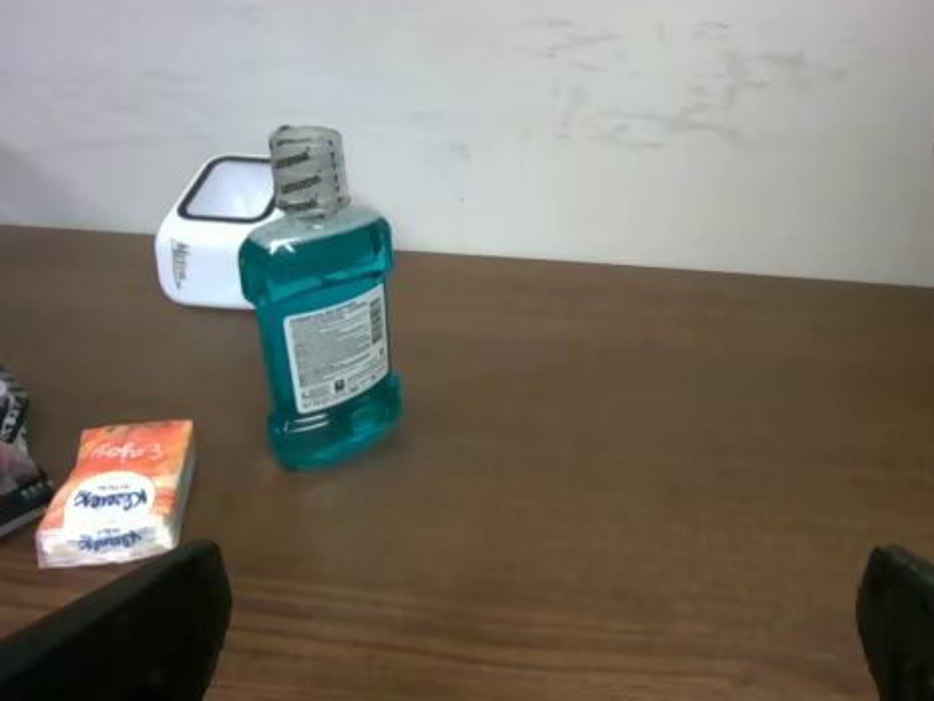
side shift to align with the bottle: Left: 10.7 centimetres.
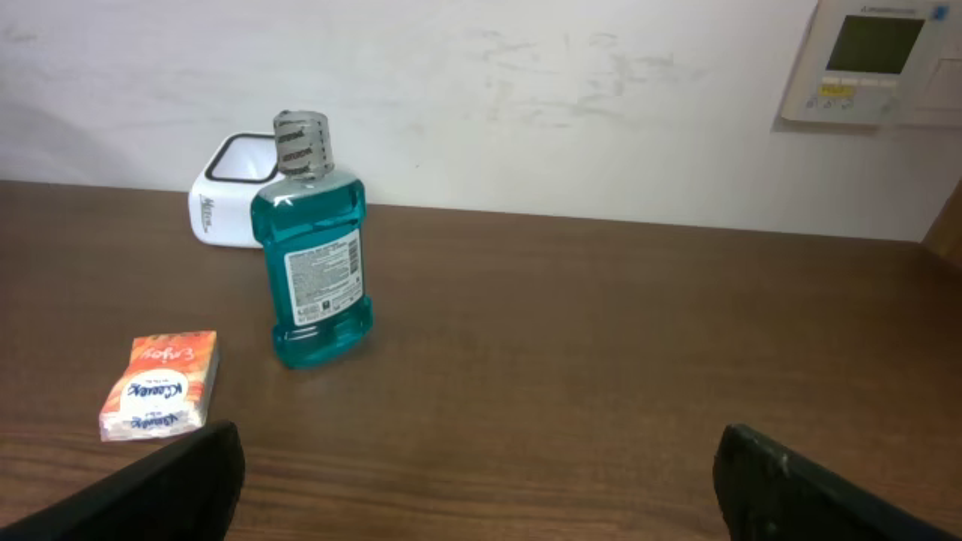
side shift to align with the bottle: Left: 10.7 centimetres.
